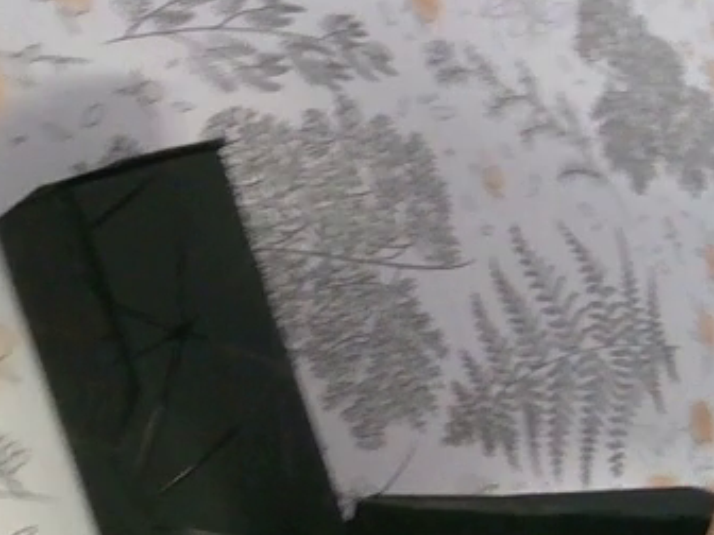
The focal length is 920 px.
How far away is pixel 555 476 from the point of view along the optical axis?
0.344 metres

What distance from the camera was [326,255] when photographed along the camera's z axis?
10.99 inches

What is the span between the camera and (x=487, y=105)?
35.4cm

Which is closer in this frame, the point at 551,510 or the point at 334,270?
the point at 551,510

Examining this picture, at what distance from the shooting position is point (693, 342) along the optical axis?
43.6cm

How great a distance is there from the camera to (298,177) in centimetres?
27.7

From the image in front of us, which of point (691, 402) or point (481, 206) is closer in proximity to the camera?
point (481, 206)

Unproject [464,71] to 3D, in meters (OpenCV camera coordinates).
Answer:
(0.036, -0.069, 0.348)

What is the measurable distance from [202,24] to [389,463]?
14.0 cm

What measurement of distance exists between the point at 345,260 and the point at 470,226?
0.212 feet

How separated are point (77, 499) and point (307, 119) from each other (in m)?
0.136

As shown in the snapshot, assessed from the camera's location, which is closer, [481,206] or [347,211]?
[347,211]

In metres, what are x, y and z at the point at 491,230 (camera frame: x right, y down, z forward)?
(0.045, -0.012, 0.342)

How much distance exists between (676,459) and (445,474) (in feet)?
0.488

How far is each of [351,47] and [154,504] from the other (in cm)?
16.9

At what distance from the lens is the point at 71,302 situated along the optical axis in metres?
0.193

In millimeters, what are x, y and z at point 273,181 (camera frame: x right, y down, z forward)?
(-25, -25, 269)

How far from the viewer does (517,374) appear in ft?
1.109

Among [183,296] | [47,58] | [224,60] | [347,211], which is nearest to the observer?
[183,296]

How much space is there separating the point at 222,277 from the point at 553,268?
0.192 m

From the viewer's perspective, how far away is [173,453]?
0.193m

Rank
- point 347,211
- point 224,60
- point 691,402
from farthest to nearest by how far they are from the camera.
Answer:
point 691,402
point 347,211
point 224,60

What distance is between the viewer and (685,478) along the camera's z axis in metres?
0.410
